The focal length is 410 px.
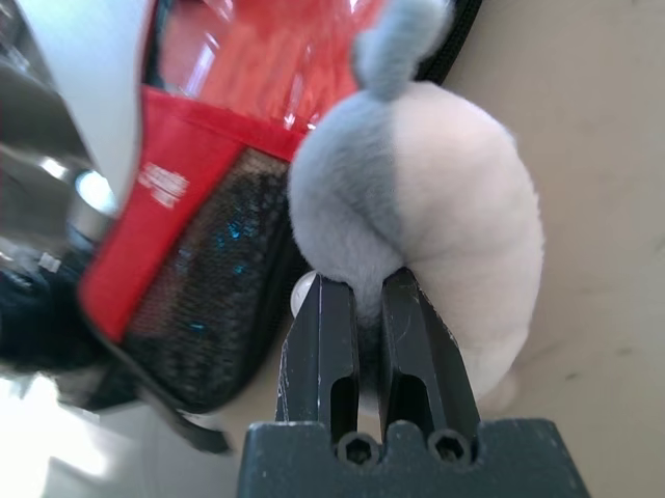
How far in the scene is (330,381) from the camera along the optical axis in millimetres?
77

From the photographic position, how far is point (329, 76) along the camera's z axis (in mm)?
150

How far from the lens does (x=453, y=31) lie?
0.13m

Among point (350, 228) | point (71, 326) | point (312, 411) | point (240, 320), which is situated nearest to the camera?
point (312, 411)

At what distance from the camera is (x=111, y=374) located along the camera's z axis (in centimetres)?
30.7

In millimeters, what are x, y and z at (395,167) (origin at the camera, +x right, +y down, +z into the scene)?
(15, -18, 91)

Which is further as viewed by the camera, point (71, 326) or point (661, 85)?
point (71, 326)

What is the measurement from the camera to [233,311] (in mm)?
154

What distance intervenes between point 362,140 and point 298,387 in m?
0.06

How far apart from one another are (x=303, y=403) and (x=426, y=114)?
6.7 cm

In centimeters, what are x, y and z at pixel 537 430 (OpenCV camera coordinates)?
(3.1, 2.7, 6.0)

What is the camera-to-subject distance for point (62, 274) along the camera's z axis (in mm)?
316

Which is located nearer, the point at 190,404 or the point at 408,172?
the point at 408,172

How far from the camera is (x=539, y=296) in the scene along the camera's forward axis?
116mm

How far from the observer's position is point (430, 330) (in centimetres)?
9.0

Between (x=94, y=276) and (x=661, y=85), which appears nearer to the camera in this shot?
(x=661, y=85)

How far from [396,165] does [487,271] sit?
0.116 ft

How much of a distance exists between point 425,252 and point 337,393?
0.139 feet

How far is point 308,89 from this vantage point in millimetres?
155

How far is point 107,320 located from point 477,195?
6.66 inches

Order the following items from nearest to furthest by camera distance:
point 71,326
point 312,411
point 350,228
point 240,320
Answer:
point 312,411, point 350,228, point 240,320, point 71,326

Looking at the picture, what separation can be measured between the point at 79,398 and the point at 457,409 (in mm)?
320

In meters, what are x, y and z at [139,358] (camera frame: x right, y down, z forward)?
(-0.081, 0.048, 0.175)
